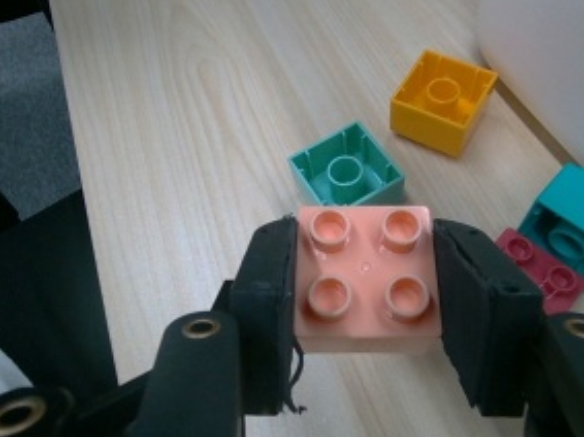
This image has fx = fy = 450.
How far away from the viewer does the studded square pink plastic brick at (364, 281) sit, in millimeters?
Maybe 98mm.
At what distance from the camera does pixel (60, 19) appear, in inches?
Maybe 10.6in.
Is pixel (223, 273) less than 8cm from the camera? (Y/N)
N
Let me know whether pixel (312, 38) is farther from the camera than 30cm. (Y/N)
N
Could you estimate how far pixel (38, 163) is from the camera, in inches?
42.2in or so.
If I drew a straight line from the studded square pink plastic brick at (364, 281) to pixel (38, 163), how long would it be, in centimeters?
It comes to 114.9cm.
